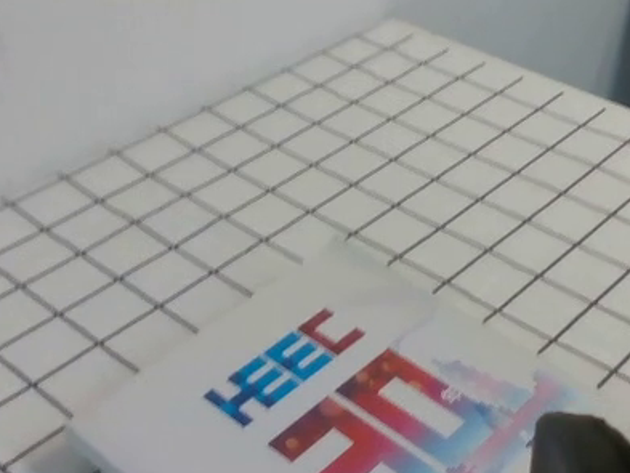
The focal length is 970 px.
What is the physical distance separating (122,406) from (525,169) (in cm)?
37.3

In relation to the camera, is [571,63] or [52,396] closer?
[52,396]

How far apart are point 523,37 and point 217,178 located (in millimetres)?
555

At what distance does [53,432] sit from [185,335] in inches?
3.95

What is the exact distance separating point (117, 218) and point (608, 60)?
34.07 inches

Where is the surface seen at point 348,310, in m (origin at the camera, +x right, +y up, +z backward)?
(0.019, -0.043, -0.557)

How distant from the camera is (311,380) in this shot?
51.3 cm

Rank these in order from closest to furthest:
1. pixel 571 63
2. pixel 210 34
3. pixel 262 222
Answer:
pixel 262 222
pixel 210 34
pixel 571 63

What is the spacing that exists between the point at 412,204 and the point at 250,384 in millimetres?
234

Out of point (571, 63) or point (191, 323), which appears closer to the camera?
point (191, 323)

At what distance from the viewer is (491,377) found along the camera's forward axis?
51.7 cm

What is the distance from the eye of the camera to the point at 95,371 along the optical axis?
558 millimetres

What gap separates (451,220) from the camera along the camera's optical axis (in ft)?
2.23

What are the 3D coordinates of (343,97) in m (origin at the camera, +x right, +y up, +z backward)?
(0.024, 0.116, -0.817)

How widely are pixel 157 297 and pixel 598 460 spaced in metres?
0.53

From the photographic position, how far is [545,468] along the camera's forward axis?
0.11 m

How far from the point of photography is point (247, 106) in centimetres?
80.3

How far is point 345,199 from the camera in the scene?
698 millimetres

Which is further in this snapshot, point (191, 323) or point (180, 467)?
point (191, 323)

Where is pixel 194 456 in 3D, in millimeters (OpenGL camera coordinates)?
(-59, -108, -472)

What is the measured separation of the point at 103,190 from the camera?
705mm

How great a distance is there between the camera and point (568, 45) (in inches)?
48.30

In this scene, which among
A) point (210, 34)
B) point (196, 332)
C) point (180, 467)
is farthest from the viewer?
point (210, 34)
